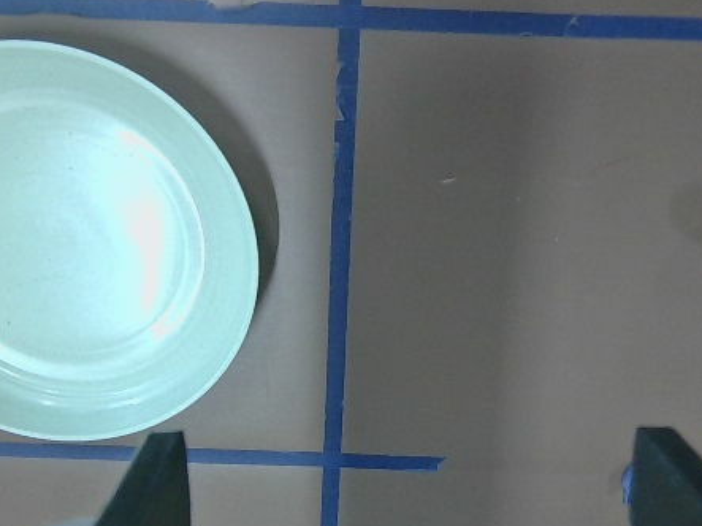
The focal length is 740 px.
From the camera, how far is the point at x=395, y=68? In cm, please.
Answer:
33.7 centimeters.
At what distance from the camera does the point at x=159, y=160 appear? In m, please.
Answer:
0.344 meters.
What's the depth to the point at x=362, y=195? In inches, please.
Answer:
14.1 inches.
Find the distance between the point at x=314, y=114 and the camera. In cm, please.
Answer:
34.4 centimeters.
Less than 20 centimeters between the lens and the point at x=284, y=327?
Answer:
No.
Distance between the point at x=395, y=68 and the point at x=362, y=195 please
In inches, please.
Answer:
2.4 inches.
